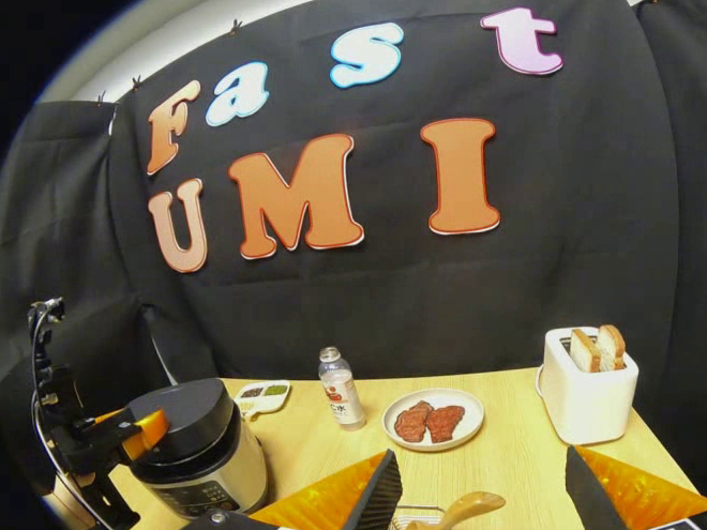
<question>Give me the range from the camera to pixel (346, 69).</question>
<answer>The depth of pixel (346, 69) is 76 centimetres.</answer>
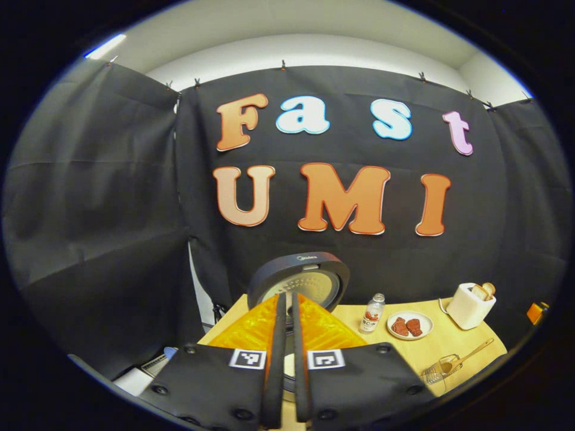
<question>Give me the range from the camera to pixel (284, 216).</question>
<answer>The depth of pixel (284, 216) is 84 centimetres.</answer>
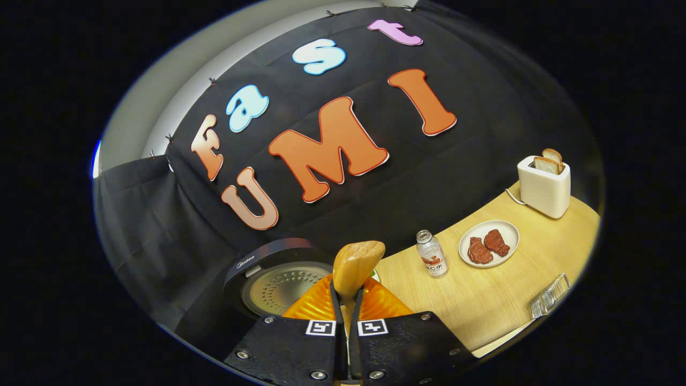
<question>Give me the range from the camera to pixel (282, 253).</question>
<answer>The depth of pixel (282, 253) is 20 centimetres.</answer>
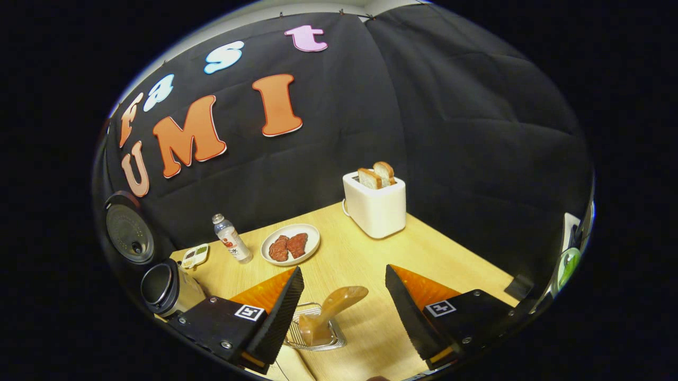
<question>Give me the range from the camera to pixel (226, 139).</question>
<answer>The depth of pixel (226, 139) is 53 centimetres.</answer>
